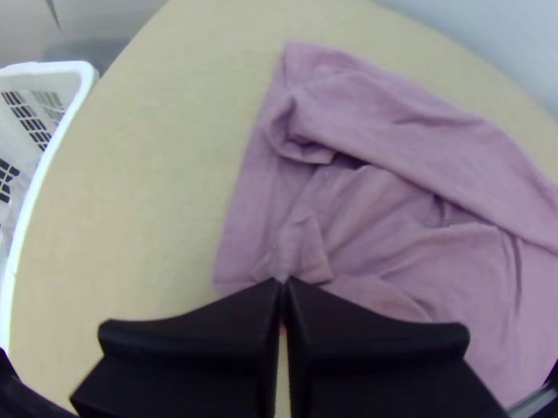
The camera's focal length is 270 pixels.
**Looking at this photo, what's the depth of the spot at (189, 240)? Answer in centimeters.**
about 16.2 centimeters

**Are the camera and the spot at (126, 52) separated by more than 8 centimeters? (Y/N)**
Y

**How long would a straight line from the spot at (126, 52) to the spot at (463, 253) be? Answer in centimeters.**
about 35.9 centimeters

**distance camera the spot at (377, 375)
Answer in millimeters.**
about 38 millimeters

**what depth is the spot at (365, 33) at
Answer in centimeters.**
about 24.4 centimeters

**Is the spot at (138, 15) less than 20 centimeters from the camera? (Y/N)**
N

